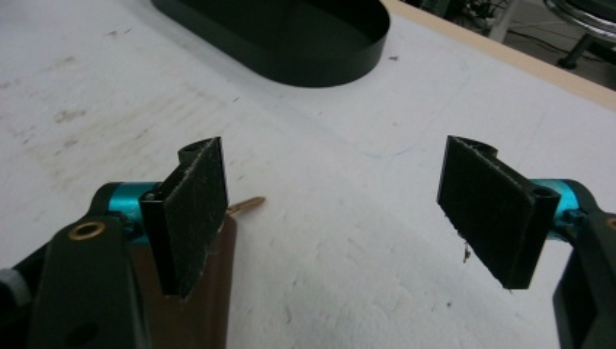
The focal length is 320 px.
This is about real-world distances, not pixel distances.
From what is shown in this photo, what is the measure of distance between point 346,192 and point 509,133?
0.501 feet

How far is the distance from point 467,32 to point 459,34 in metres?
0.017

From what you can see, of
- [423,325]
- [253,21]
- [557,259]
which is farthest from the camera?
[253,21]

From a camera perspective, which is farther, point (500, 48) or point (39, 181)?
point (500, 48)

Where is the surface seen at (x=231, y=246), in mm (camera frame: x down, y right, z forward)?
(42, -44, 183)

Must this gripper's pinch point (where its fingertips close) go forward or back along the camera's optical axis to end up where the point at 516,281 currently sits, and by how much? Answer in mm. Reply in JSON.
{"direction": "back", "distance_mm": 31}

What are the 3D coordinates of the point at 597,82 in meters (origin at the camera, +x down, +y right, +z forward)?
(-0.420, 1.328, 1.437)

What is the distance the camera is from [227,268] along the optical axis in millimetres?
174

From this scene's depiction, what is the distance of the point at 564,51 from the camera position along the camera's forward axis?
1586 mm

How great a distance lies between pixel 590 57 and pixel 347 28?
188.8 cm

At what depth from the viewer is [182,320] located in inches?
5.89

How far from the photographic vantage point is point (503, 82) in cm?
29.8

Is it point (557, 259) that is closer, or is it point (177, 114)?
point (557, 259)

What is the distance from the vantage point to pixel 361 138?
0.243m

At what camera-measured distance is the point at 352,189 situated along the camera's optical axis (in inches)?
8.42

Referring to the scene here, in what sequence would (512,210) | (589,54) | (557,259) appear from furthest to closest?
(589,54) > (557,259) > (512,210)

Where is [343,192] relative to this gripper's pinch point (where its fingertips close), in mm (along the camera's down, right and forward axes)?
(6, 15, 100)

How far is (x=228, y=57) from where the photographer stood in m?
0.295

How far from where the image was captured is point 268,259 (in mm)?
182

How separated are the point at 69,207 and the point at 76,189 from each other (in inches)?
0.51

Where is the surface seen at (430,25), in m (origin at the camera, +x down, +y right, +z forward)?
(-0.178, 0.148, 0.377)

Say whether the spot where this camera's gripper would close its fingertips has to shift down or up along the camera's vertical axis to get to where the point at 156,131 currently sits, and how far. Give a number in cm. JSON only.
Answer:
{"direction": "up", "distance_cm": 3.8}

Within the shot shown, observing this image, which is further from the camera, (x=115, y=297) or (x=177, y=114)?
(x=177, y=114)

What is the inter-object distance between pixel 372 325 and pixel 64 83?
29.9cm

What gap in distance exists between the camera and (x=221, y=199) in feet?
0.358

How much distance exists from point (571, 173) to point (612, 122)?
0.088 meters

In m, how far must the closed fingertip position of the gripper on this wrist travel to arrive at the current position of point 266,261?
0.088
